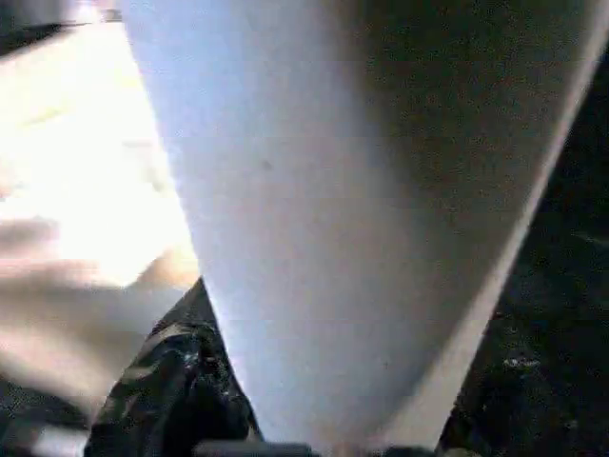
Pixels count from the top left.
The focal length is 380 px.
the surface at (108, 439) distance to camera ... 0.055 metres
